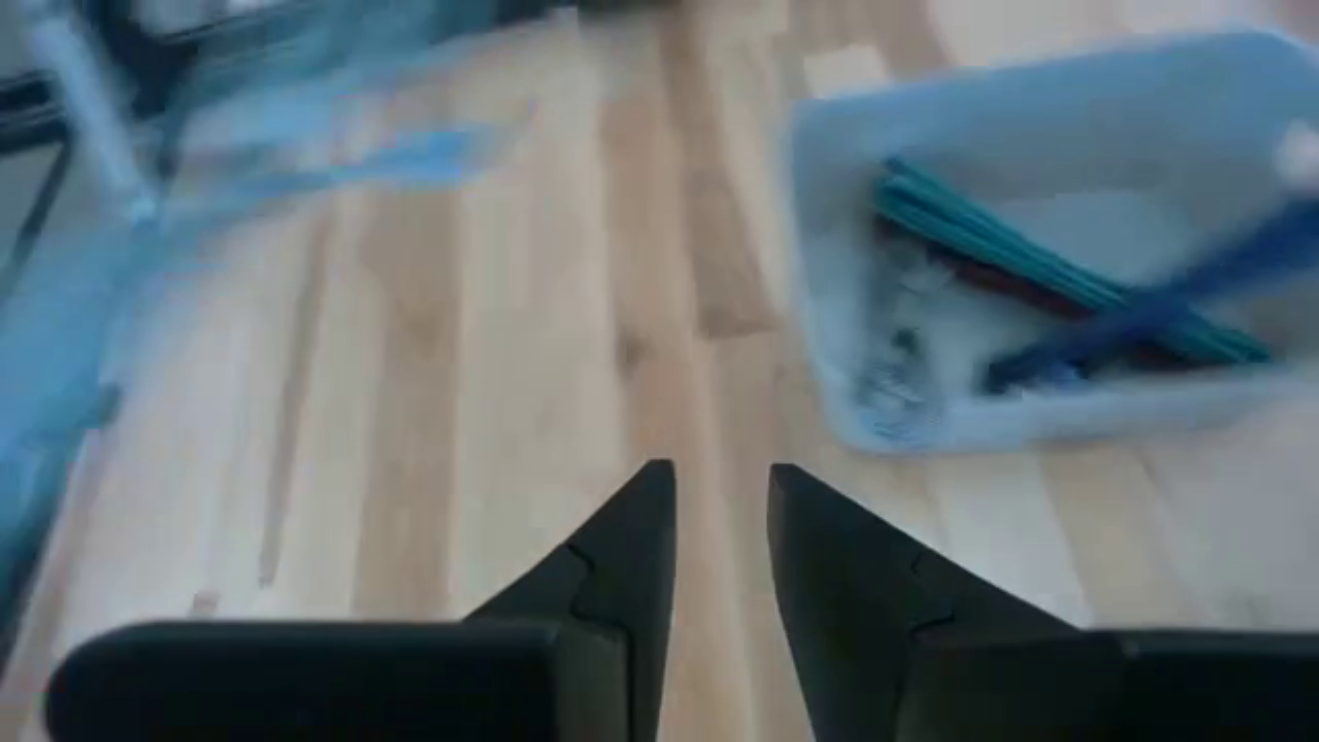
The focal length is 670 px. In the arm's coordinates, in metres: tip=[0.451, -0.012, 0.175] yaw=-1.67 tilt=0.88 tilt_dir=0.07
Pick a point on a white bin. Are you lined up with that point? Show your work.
White bin: at (1109, 145)
Going straight down, the gripper lands at: (781, 635)
Offset right in the image ≈ 0.160 m
Offset up in the image ≈ 0.192 m
Image right, in the arm's axes = (cos(yaw), sin(yaw)) = (cos(-1.67), sin(-1.67)) = (-0.099, -0.995)
Image up, in the arm's axes = (-sin(yaw), cos(yaw)) = (0.995, -0.099)
Move = offset right × image right + offset up × image up = 0.160 × (-0.099, -0.995) + 0.192 × (0.995, -0.099) = (0.175, -0.178) m
Goal = tip + move = (0.451, -0.012) + (0.175, -0.178) = (0.626, -0.190) m
Distance to move = √(0.175² + (-0.178)²) = 0.250 m
Lined up (within 0.02 m)? 0.250 ≥ 0.02, so no
